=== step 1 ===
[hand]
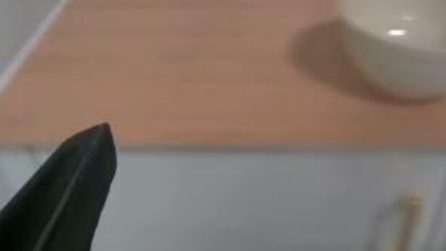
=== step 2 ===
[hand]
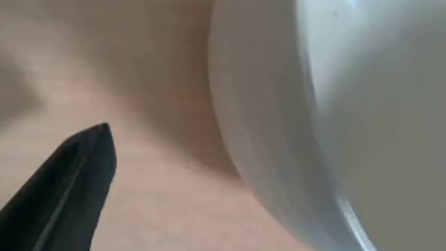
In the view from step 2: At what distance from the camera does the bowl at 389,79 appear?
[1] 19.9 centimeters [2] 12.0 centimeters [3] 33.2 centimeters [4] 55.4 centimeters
[1]

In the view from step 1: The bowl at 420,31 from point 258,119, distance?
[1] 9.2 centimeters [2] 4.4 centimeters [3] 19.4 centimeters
[3]

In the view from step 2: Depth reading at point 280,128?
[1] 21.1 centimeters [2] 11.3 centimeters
[2]

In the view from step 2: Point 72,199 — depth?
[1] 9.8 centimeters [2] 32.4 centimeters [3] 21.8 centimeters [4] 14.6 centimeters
[1]

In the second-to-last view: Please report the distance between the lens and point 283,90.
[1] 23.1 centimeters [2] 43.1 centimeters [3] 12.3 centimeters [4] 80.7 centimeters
[2]

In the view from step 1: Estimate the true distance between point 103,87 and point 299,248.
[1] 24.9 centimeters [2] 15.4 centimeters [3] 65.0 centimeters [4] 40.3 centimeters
[1]

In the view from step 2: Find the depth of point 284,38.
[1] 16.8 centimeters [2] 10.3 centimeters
[2]

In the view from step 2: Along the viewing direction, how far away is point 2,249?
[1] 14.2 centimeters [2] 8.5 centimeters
[2]

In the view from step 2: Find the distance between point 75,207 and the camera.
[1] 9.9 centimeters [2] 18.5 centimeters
[1]

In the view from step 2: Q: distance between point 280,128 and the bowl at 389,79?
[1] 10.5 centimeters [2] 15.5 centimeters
[1]

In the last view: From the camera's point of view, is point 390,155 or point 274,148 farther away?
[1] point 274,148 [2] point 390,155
[2]

